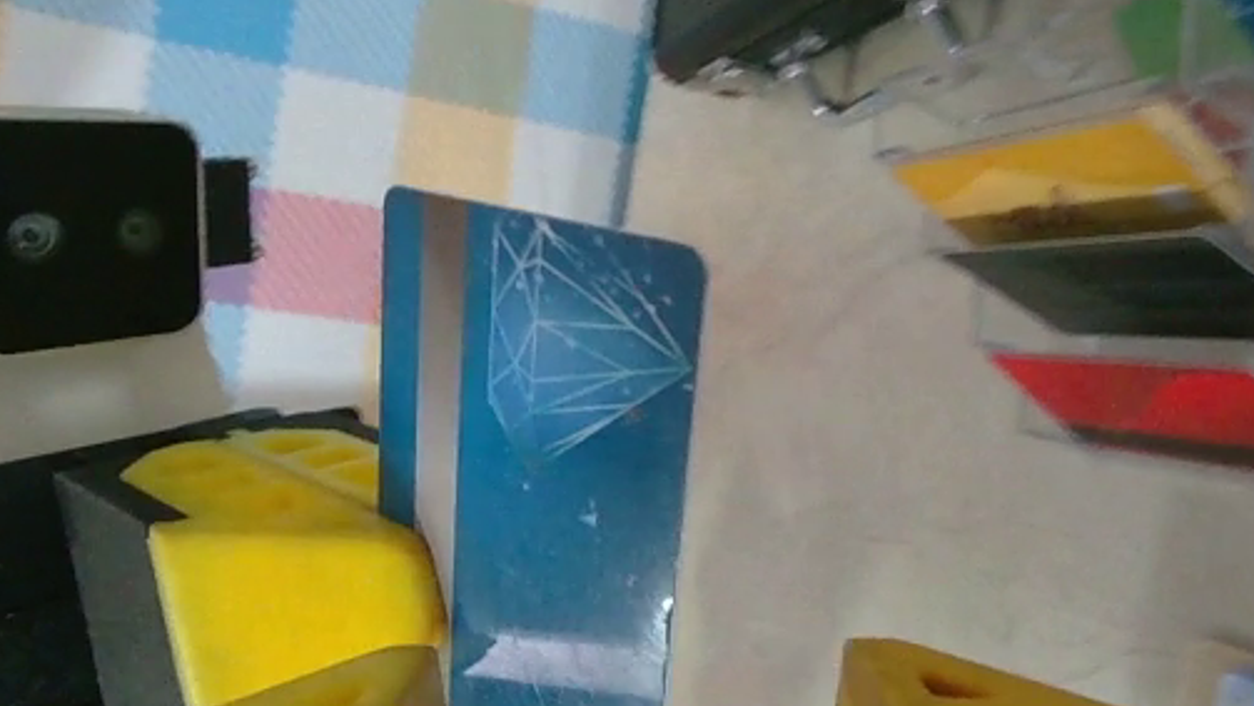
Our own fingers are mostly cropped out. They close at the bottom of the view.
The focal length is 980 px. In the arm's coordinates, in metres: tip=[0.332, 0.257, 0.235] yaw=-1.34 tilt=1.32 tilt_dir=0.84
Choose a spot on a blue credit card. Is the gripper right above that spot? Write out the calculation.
Blue credit card: at (549, 477)
Spot straight below the gripper: right of the image
Gap right in the image ≈ -0.013 m
Gap up in the image ≈ 0.026 m
Image right, in the arm's axes = (cos(yaw), sin(yaw)) = (cos(-1.34), sin(-1.34)) = (0.229, -0.973)
Image up, in the arm's axes = (-sin(yaw), cos(yaw)) = (0.973, 0.229)
Move = gap right × image right + gap up × image up = -0.013 × (0.229, -0.973) + 0.026 × (0.973, 0.229) = (0.022, 0.019) m
New position = tip + move = (0.332, 0.257) + (0.022, 0.019) = (0.354, 0.276) m
Length of the move = √(0.022² + 0.019²) = 0.029 m
Lined up (within 0.02 m)? 0.029 ≥ 0.02, so no
